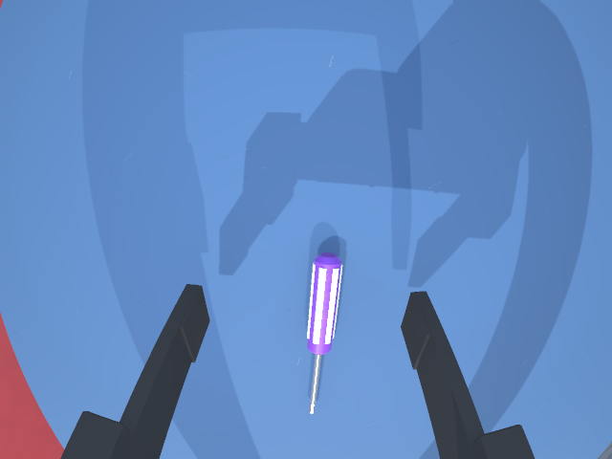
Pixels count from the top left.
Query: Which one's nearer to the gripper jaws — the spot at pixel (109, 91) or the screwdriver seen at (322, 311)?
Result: screwdriver seen at (322, 311)
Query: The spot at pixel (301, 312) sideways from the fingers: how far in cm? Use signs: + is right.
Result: -0.3
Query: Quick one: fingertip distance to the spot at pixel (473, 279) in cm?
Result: 10.3
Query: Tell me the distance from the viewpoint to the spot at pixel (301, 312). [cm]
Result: 16.9
